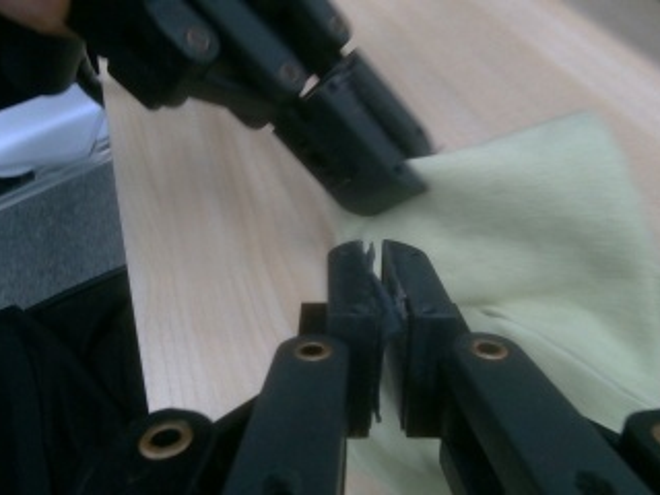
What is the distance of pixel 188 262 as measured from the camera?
0.165 m

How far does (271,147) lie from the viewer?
0.624 feet

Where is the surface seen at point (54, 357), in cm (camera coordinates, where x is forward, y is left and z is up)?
(25.9, 16.0, -6.4)

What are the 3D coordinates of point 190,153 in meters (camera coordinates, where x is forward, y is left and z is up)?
(0.197, 0.061, 0.041)

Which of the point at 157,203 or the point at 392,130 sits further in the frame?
the point at 157,203

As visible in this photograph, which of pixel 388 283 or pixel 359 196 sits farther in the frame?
pixel 359 196

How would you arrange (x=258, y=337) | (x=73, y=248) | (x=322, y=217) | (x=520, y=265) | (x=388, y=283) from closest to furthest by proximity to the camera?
(x=388, y=283) → (x=520, y=265) → (x=258, y=337) → (x=322, y=217) → (x=73, y=248)

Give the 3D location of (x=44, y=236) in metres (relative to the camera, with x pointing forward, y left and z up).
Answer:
(1.194, 0.763, 0.030)

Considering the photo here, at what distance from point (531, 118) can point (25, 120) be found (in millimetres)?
1505

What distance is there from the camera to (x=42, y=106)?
129.7 cm

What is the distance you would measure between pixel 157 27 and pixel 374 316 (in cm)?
7.0

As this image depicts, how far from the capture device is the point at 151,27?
8.8cm

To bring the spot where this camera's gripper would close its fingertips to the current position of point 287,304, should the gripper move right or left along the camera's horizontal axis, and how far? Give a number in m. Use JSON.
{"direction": "left", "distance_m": 0.023}

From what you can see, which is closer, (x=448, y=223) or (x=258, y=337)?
(x=448, y=223)

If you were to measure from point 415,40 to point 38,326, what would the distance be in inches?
10.98

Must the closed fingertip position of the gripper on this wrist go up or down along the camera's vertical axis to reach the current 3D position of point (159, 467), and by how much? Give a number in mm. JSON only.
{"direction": "down", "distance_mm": 18}

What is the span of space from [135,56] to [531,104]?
146mm

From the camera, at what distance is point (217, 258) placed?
6.46 inches

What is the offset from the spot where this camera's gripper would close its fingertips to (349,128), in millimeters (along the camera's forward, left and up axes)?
(1, 4, 36)

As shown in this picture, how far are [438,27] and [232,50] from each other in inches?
5.86

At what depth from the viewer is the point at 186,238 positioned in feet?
0.564

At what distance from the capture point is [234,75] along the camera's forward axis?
10.2 cm

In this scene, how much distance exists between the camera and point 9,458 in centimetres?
22.1

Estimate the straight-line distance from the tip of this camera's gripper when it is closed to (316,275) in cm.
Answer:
4.3

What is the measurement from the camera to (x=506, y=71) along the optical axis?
0.617ft

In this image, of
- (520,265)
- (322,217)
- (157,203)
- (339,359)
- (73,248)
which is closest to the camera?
(339,359)
